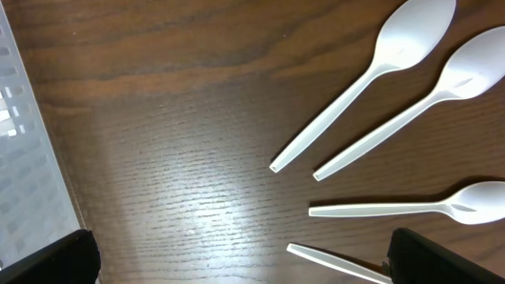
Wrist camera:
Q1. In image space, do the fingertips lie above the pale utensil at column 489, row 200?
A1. no

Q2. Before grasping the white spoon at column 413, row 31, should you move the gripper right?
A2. yes

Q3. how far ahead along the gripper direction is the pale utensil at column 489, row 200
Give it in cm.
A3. about 12 cm

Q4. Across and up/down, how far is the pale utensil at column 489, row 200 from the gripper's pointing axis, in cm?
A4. right 19 cm and down 7 cm

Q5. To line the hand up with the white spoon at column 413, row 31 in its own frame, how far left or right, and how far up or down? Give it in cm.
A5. right 11 cm and up 5 cm

